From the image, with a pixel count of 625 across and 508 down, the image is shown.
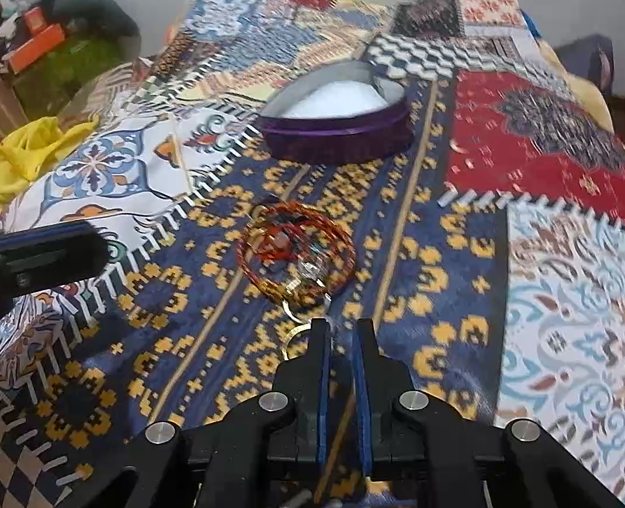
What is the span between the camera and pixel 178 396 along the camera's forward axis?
0.438 feet

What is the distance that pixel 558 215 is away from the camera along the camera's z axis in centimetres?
15.1

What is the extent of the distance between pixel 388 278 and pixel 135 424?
0.415 feet

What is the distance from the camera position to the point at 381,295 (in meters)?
0.150

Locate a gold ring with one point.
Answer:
(297, 338)

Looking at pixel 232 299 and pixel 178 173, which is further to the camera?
pixel 178 173

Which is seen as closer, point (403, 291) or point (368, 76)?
point (403, 291)

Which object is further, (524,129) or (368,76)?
(368,76)

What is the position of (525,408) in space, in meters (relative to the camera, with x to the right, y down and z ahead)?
(0.073, 0.055, 0.102)

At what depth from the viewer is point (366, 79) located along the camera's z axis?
0.254 metres

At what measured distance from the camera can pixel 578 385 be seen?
10.0 centimetres

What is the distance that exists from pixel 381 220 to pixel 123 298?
14.0 cm

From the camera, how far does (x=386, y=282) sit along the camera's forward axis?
0.503ft

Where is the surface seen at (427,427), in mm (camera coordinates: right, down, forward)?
(25, 38, 70)

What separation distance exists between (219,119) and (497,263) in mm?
249

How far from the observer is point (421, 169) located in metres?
0.200

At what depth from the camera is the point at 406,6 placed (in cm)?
63.4

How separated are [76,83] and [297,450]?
5.907ft
